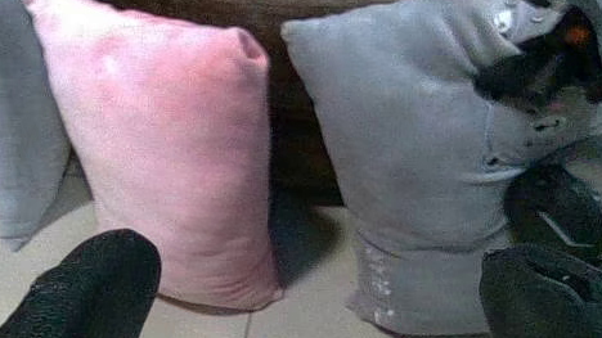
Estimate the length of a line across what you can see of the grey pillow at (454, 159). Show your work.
Actual size ≈ 21.5 cm
Edges: (340, 188), (601, 124)
Size in the image = √((601 - 340)² + (188 - 124)²) = 269 px
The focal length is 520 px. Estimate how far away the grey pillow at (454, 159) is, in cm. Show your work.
Depth = focal length · actual size / size in the image = 520 · 21.5 / 269 = 41.6 cm
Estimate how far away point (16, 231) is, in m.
0.727
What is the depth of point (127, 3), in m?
0.495
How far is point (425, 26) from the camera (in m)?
0.367
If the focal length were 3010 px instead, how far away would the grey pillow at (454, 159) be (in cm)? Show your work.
Depth = focal length · actual size / size in the image = 3010 · 21.5 / 269 = 240.6 cm
